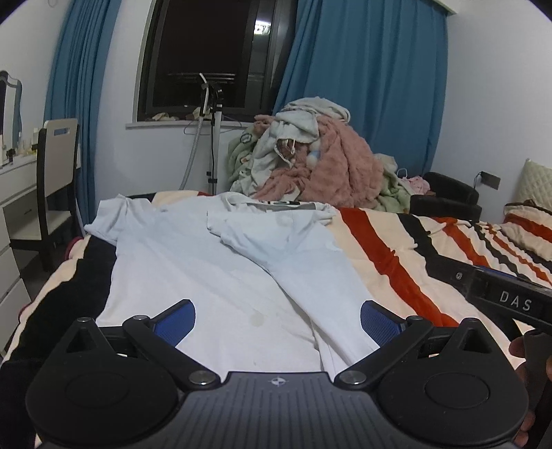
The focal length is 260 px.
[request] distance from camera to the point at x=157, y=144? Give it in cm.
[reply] Around 151.4 cm
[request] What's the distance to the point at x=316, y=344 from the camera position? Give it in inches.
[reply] Around 11.4 in
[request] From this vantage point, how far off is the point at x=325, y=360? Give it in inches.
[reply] Around 10.4 in
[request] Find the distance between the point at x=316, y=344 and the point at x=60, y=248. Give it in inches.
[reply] Around 75.3 in
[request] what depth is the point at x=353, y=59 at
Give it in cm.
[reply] Around 146.5 cm
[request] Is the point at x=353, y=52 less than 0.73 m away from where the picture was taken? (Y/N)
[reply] N
